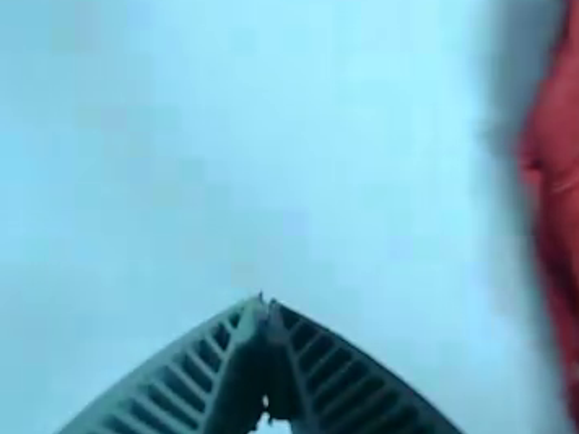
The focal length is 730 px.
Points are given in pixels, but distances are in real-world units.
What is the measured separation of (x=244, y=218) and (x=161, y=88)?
48 mm

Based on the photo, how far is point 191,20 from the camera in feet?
0.721

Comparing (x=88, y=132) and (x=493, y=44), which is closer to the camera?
(x=493, y=44)

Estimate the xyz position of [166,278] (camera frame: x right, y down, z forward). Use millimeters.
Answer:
(-40, 20, 242)

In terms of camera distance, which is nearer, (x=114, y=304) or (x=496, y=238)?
(x=496, y=238)

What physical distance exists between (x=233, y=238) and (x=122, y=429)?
138mm

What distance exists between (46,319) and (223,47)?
0.365 ft

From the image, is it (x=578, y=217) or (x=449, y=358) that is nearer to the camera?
(x=578, y=217)

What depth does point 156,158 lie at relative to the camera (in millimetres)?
232

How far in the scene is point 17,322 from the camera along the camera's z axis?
0.256 metres

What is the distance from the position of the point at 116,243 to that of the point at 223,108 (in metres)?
0.058

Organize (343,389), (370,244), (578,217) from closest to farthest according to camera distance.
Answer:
(343,389) < (578,217) < (370,244)

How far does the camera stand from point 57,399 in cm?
26.0

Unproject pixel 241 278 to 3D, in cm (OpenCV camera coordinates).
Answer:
(-1.5, 2.0, 23.7)

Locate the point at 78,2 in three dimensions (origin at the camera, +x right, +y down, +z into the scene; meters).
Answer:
(-0.065, -0.066, 0.225)

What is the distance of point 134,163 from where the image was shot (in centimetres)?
23.4

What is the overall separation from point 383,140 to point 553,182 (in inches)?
1.96

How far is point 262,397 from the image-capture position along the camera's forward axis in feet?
0.407

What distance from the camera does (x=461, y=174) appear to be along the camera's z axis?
21.5cm

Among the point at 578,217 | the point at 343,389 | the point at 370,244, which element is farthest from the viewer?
the point at 370,244

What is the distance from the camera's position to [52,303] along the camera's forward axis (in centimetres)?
25.2

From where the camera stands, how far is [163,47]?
223 millimetres

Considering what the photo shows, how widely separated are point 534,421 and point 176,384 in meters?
0.159
